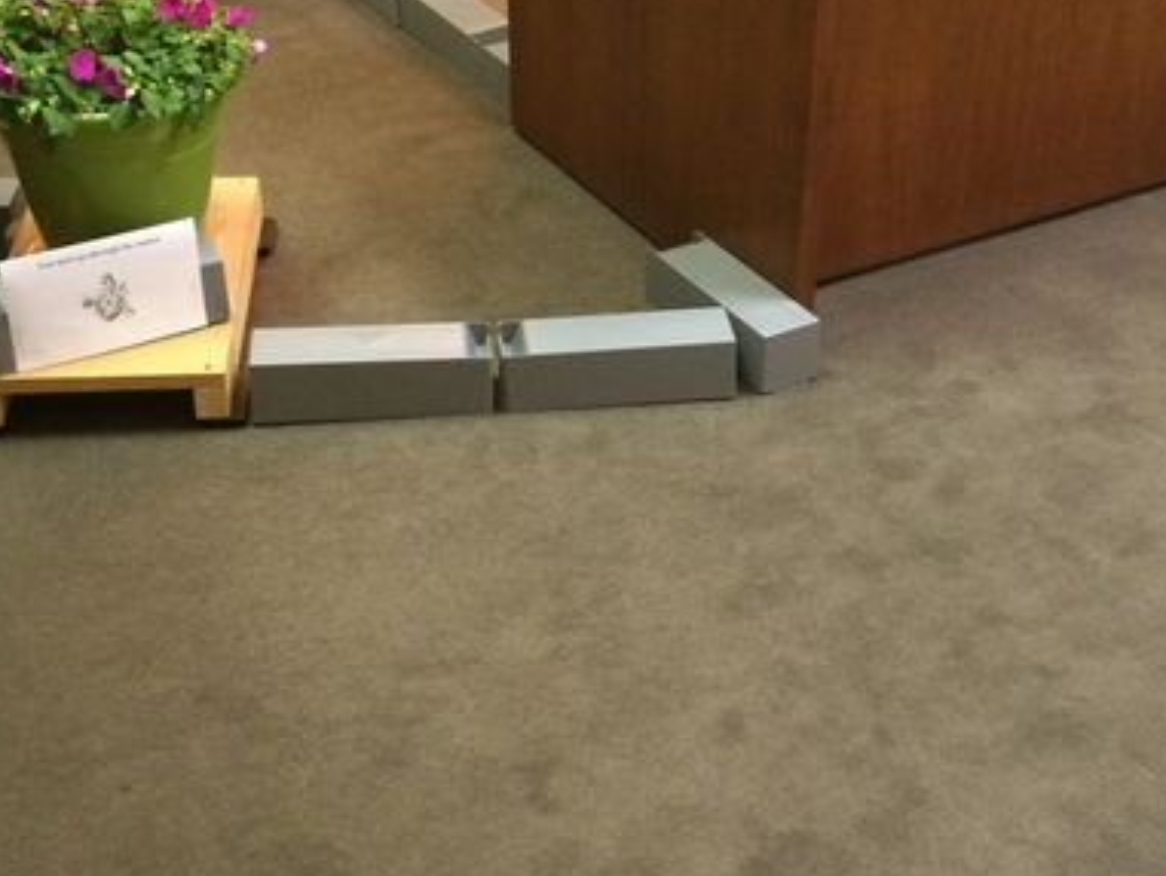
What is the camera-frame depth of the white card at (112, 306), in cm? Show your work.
Opposite edges: (0, 309), (205, 258)
True size parallel to the image plane ≈ 24.0 cm
Size in the image = √((205 − 0)² + (309 − 258)²) = 211 px
Focal length ≈ 1860 px
Depth = focal length × true size ÷ size in the image = 1860 × 24.0 ÷ 211 = 211.6 cm
